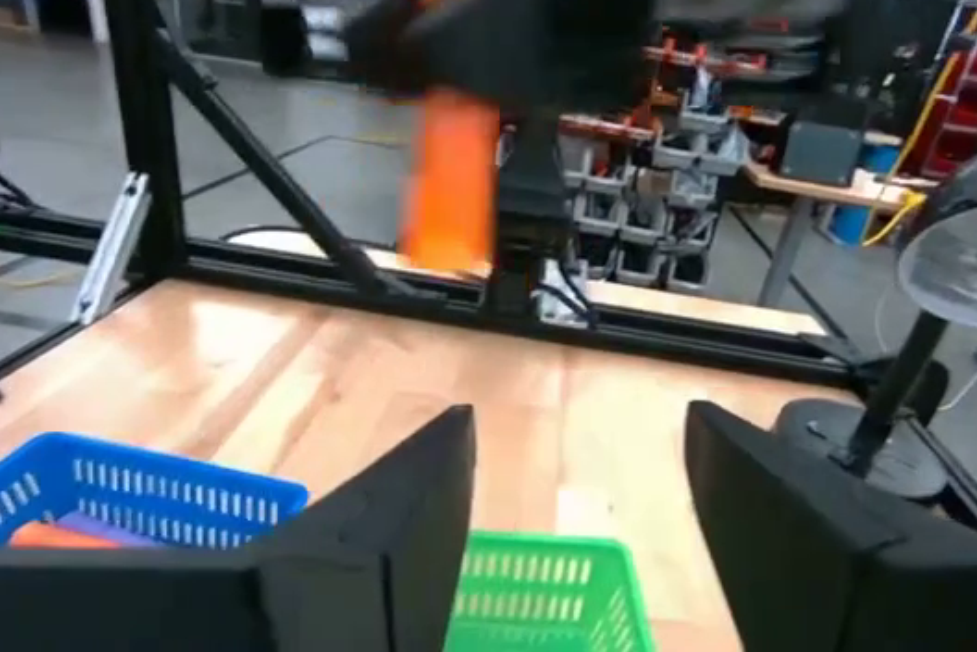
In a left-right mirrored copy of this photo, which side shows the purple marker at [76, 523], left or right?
right
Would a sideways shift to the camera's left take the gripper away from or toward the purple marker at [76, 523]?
toward
